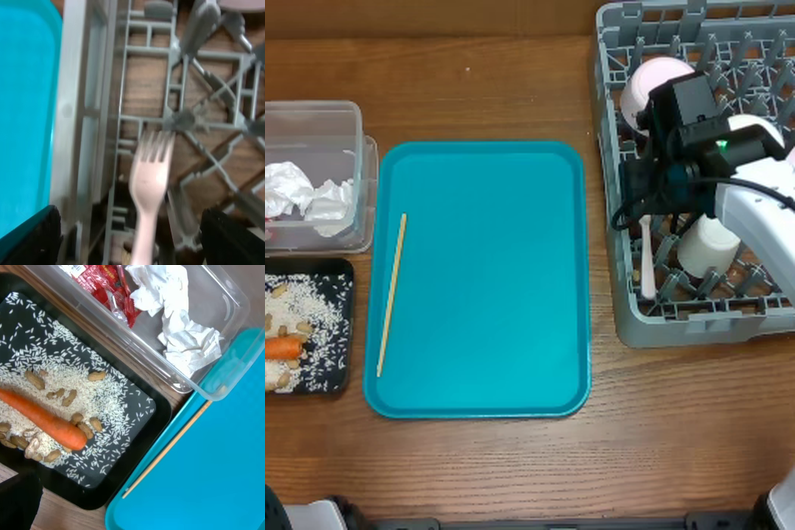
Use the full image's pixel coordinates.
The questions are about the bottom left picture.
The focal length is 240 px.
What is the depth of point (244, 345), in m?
0.367
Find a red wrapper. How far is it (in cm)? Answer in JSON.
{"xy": [103, 283], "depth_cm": 30.4}
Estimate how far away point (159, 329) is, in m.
0.340
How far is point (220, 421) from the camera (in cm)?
40.3
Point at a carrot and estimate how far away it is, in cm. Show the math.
Location: (39, 418)
Edge pixels: (3, 388), (84, 446)
Size in pixels = √((84 - 3)² + (446 - 388)²) = 100 px
True size ≈ 12.4 cm
Depth = focal length × true size / size in pixels = 240 × 12.4 / 100 = 29.8 cm
